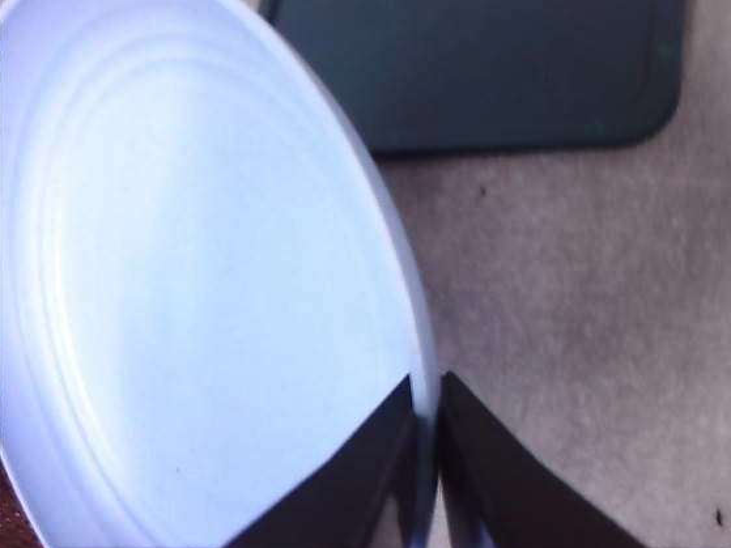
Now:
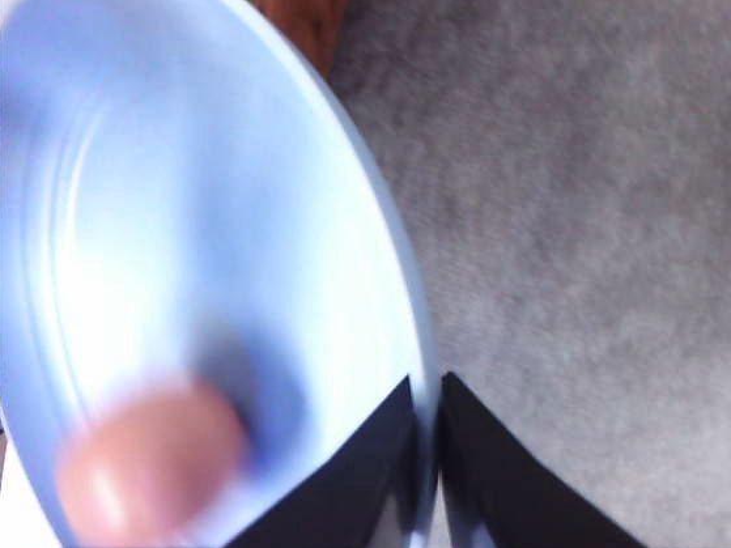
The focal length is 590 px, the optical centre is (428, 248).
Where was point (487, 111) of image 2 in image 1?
hidden
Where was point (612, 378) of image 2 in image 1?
hidden
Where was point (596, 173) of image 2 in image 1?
hidden
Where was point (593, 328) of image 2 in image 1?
hidden
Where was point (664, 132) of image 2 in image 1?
hidden
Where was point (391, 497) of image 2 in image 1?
on the gripper
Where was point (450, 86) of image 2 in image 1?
hidden
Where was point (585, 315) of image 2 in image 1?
hidden
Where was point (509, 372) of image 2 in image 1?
hidden
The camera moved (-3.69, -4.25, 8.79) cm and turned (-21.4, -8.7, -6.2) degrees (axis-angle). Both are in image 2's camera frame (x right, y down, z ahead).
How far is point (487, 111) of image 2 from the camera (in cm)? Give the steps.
Match in image 1: hidden, so can't triangulate
Estimated depth ≈ 23.2 cm
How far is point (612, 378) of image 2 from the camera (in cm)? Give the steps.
Match in image 1: hidden, so can't triangulate
Estimated depth ≈ 20.3 cm
